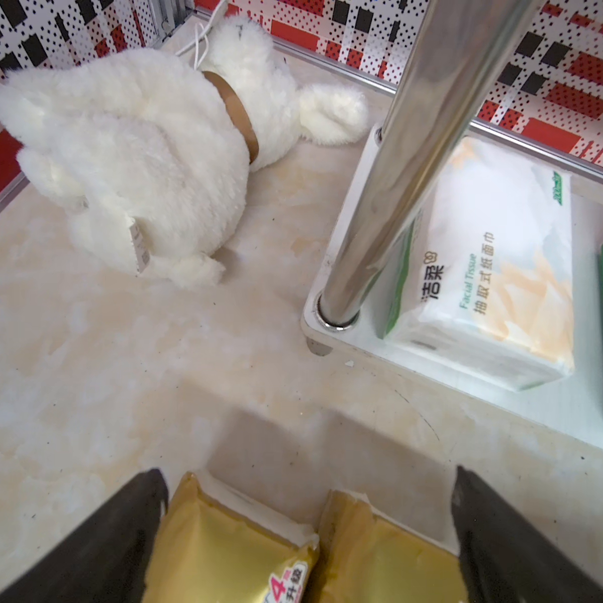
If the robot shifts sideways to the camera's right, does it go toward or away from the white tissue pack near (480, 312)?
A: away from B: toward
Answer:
B: toward
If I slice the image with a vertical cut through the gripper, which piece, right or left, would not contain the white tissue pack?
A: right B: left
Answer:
B: left
